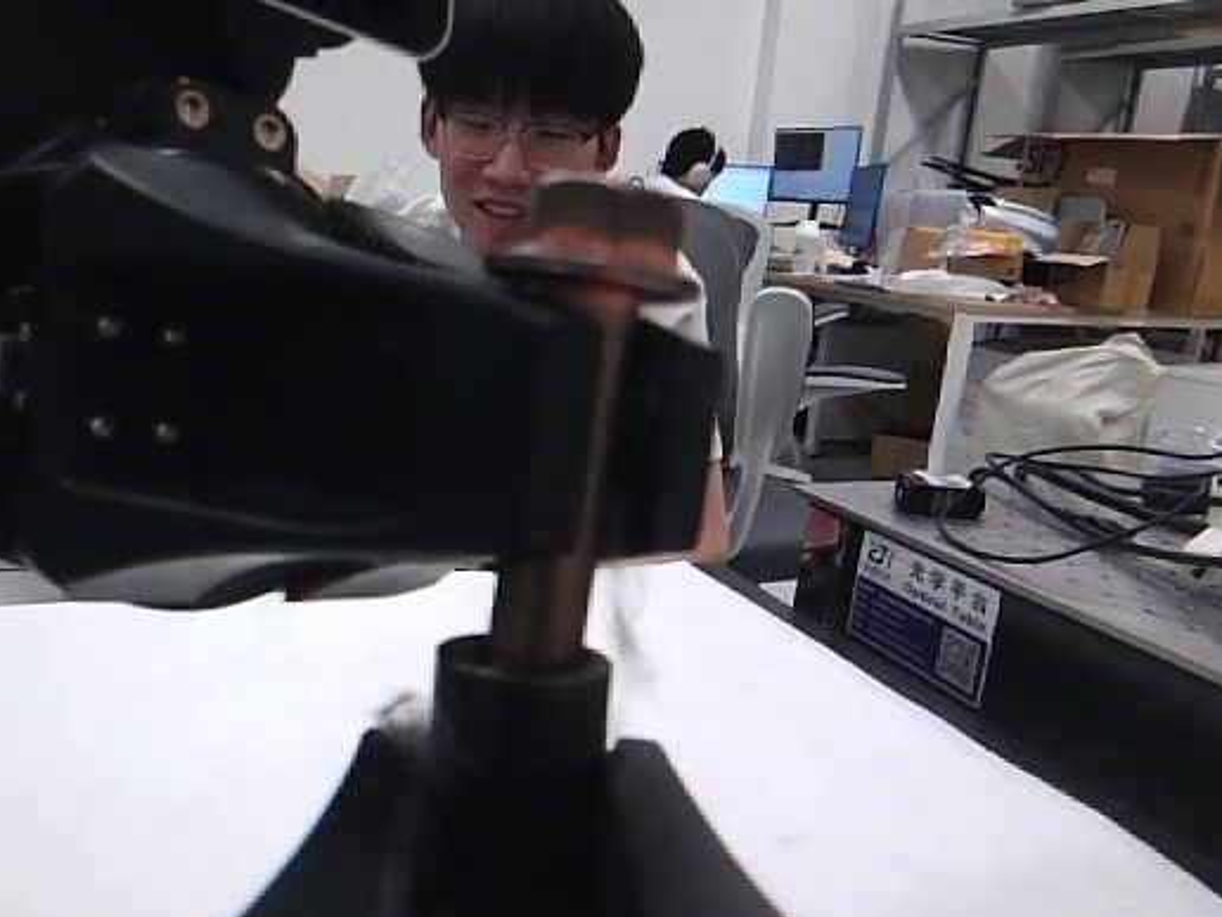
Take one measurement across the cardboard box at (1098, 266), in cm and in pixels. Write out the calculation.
Physical span ≈ 20.3 cm
Edge pixels: (1098, 223), (1098, 309)
Span in the image = 309 − 223 = 86 px
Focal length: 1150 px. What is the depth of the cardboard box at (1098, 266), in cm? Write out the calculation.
Distance = focal length × physical span / span in the image = 1150 × 20.3 / 86 = 271.5 cm
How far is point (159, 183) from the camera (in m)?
0.125
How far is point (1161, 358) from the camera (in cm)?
289.8
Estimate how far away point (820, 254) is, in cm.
327.9
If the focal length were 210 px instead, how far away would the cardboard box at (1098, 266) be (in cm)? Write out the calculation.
Distance = focal length × physical span / span in the image = 210 × 20.3 / 86 = 49.6 cm
